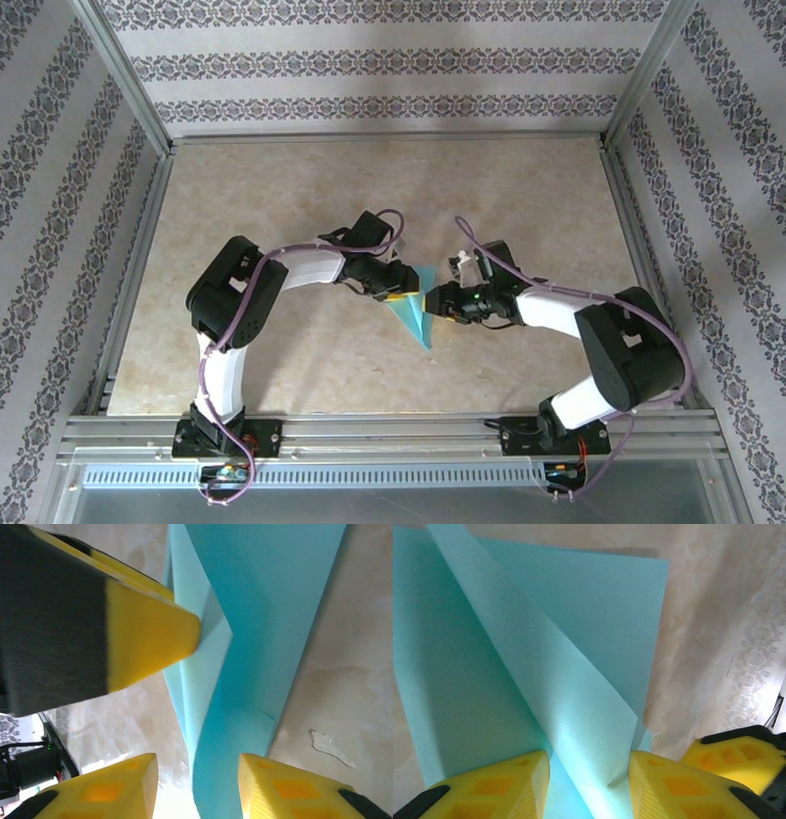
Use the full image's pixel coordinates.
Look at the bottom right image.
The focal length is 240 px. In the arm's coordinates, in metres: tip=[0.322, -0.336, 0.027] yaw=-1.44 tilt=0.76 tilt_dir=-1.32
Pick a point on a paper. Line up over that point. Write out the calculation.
Paper: at (595, 628)
Going straight down, the gripper lands at: (587, 761)
Offset right in the image ≈ 0.011 m
Offset up in the image ≈ 0.050 m
Image right, in the arm's axes = (cos(yaw), sin(yaw)) = (cos(-1.44), sin(-1.44)) = (0.130, -0.991)
Image up, in the arm's axes = (-sin(yaw), cos(yaw)) = (0.991, 0.130)
Move = offset right × image right + offset up × image up = 0.011 × (0.130, -0.991) + 0.050 × (0.991, 0.130) = (0.051, -0.004) m
New position = tip + move = (0.322, -0.336) + (0.051, -0.004) = (0.373, -0.340) m
Distance to move = √(0.051² + (-0.004)²) = 0.051 m
Lined up to begin with (within 0.02 m)? 0.051 ≥ 0.02, so no
